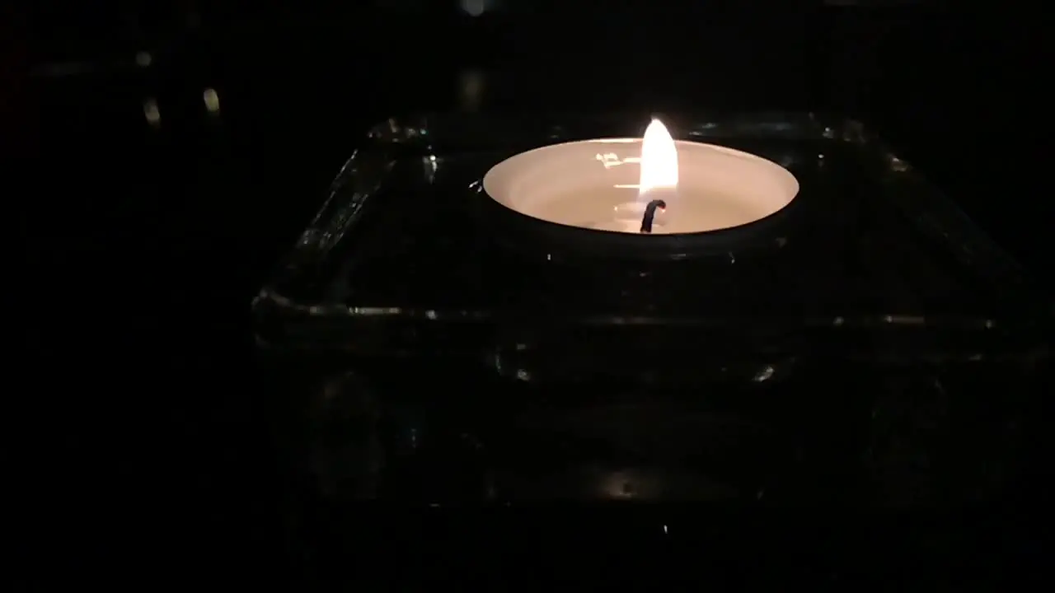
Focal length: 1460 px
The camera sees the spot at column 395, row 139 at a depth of 0.19 m.
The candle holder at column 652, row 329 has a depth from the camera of 0.14 m.
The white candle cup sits 0.19 m from the camera.
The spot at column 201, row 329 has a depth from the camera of 0.18 m.
